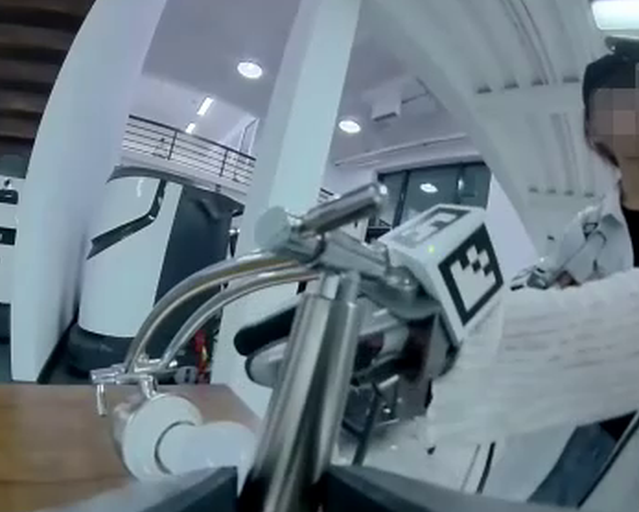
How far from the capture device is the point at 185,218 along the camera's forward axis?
1.278 meters

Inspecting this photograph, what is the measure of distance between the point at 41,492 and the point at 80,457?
72 mm

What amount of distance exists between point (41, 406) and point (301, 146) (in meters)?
1.179

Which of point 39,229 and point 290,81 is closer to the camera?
point 39,229

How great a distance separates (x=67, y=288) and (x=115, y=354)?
25.16 inches

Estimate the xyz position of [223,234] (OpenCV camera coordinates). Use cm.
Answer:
(-48.4, -12.1, 138.7)

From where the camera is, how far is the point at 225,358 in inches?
42.24

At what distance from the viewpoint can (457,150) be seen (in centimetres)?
555.0

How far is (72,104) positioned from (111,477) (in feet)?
4.243

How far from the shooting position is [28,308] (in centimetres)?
69.5

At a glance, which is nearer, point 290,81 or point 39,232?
point 39,232

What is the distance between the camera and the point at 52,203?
0.840 m

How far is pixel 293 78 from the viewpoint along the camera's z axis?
3.967 feet

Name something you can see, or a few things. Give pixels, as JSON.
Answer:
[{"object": "straight pole", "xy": [304, 413]}]

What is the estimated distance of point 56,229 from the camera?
3.075ft

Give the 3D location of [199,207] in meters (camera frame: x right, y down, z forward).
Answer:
(-0.581, -0.261, 1.320)

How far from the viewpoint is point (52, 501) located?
119mm
